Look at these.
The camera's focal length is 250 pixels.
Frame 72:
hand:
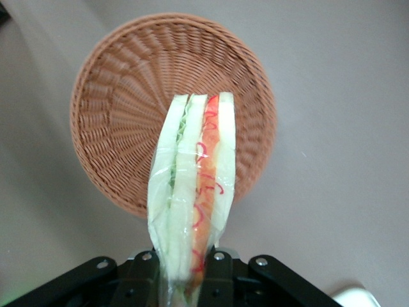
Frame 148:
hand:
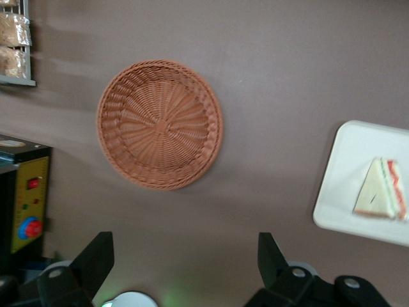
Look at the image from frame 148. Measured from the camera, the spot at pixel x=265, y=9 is 54 centimetres away.
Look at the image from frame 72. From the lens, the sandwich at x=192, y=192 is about 14 centimetres away.
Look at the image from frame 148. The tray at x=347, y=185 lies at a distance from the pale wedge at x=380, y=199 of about 8 centimetres.
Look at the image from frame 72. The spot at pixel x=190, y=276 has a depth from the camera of 12 centimetres.
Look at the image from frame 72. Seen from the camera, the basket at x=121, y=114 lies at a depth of 39 centimetres.
